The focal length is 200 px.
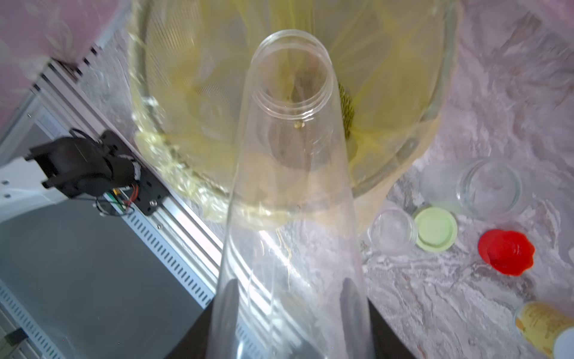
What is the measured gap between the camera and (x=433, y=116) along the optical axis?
133 millimetres

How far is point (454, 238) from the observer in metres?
0.37

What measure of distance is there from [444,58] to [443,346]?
502 millimetres

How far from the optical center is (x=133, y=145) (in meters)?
0.45

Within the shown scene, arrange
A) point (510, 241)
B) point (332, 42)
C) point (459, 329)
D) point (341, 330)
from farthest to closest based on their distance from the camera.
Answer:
point (459, 329), point (510, 241), point (332, 42), point (341, 330)

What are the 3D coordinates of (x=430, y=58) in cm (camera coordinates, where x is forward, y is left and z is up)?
(14.8, -10.5, 8.0)

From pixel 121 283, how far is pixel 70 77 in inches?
18.27

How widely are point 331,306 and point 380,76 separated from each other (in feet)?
0.75

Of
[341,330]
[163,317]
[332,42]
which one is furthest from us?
[163,317]

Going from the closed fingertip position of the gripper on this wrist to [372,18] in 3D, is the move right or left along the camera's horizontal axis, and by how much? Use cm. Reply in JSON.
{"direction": "right", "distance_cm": 8.4}

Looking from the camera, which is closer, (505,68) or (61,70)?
(505,68)

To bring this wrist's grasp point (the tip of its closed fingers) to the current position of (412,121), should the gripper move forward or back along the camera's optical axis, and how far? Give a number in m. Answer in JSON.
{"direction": "forward", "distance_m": 0.048}

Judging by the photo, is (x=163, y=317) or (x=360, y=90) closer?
(x=360, y=90)

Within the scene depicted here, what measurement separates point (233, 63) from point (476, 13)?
0.46 metres

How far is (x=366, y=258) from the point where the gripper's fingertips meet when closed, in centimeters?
36.1

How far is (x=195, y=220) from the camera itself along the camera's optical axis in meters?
0.44

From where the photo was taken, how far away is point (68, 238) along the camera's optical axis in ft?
1.57

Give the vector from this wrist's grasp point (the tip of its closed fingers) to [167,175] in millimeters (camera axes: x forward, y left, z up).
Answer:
(59, 92, 51)

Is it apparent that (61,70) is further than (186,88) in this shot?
Yes

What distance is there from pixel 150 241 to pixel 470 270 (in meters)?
0.66

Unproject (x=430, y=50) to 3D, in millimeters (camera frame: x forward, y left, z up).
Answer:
(148, -105, 86)

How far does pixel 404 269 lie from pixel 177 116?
450 mm

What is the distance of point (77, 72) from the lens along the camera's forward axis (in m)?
0.48

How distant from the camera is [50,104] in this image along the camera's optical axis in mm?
476

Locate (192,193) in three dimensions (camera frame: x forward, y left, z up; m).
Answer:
(0.151, 0.071, -0.012)

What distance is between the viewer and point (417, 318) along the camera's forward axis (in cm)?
39.5

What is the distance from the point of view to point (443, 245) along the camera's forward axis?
1.226ft
